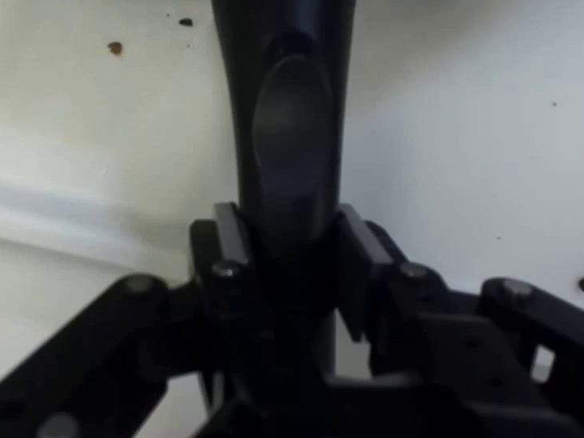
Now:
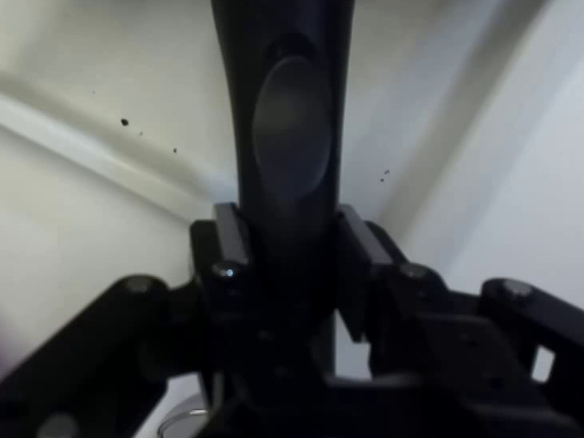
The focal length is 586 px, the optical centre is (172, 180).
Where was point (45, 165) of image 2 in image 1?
hidden
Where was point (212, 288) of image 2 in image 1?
on the gripper
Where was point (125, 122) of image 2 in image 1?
hidden
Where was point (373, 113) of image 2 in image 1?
out of view
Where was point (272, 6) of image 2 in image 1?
moved
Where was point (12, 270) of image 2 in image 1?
out of view
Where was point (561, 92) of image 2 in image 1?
out of view
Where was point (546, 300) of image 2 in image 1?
on the gripper
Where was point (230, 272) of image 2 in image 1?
on the gripper
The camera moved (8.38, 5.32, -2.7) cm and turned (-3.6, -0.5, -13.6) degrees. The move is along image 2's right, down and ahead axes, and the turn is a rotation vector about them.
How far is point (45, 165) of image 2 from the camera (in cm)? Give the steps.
Match in image 1: hidden, so can't triangulate
Estimated depth ≈ 26.2 cm
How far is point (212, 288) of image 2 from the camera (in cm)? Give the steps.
Match in image 1: it moves with the camera, so can't triangulate
Estimated depth ≈ 12.2 cm
